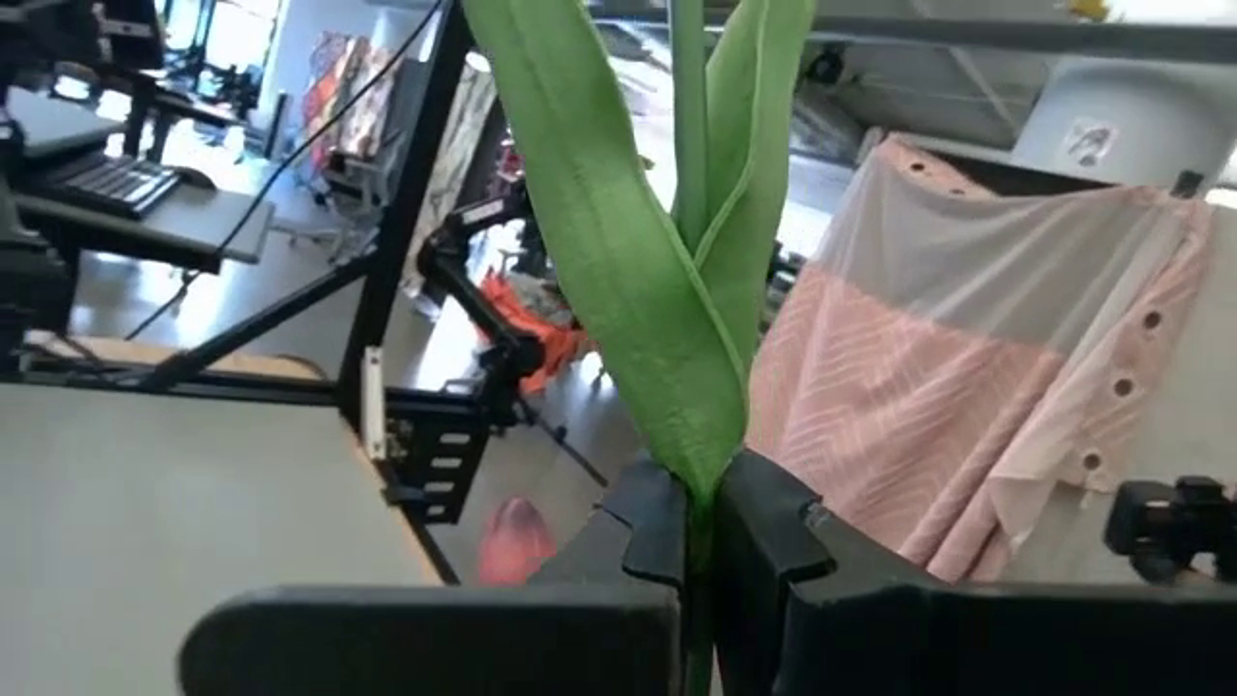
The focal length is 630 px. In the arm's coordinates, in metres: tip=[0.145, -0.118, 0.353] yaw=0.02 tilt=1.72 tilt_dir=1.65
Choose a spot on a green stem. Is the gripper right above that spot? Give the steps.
Green stem: at (698, 122)
Going straight down, the gripper lands at: (681, 463)
Gap right in the image ~ -0.019 m (measured in the arm's xy plane; from this camera angle, the point appears right of the landing spot)
Gap up in the image ~ -0.003 m
Image right, in the arm's axes = (cos(yaw), sin(yaw)) = (cos(0.02), sin(0.02)) = (1.000, 0.020)
Image up, in the arm's axes = (-sin(yaw), cos(yaw)) = (-0.020, 1.000)
Move = gap right * image right + gap up * image up = -0.019 * (1.000, 0.020) + (-0.003) * (-0.020, 1.000) = (-0.019, -0.003) m
Goal = tip + move = (0.145, -0.118) + (-0.019, -0.003) = (0.126, -0.121) m
Length of the move = sqrt((-0.019)**2 + (-0.003)**2) = 0.019 m
Lined up (within 0.02 m)? 0.019 < 0.02, so yes
